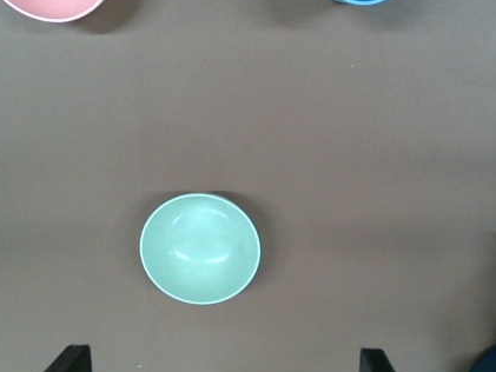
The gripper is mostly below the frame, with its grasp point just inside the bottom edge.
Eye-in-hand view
<question>Relative to where the hand is now, is the green bowl at <198, 243> left or right?</question>
<answer>left</answer>
<question>What's the forward offset of the green bowl at <198, 243> from the fingertips along the tool axis in mm?</question>
<answer>394 millimetres</answer>
